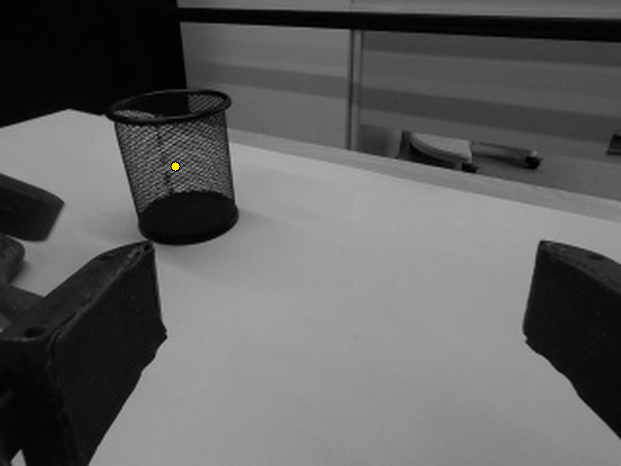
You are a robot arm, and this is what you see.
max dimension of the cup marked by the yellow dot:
12.6 cm
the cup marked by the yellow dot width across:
7.6 cm
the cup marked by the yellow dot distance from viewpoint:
29.4 cm
